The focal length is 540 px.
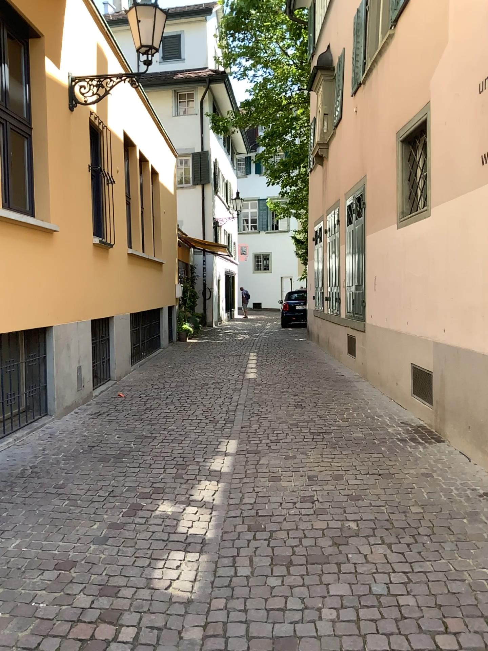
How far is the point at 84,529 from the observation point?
330 cm

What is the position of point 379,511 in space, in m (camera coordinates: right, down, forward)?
(0.86, 1.21, 3.49)

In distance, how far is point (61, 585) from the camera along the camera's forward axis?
270 centimetres

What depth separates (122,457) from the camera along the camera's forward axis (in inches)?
182

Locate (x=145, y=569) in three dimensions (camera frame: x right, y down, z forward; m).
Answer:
(-0.53, 1.29, 2.85)

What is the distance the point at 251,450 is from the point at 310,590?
2236 mm

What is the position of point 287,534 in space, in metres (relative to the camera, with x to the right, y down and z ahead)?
(0.25, 1.26, 3.25)

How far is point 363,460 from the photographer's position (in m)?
4.45

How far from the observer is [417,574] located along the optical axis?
2.74 metres

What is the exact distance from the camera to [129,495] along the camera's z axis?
383 centimetres

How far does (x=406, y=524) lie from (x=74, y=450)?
287cm

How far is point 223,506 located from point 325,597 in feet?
4.03

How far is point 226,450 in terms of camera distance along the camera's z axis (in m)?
4.88

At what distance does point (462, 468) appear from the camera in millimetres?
4238

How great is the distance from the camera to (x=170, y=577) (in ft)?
9.14
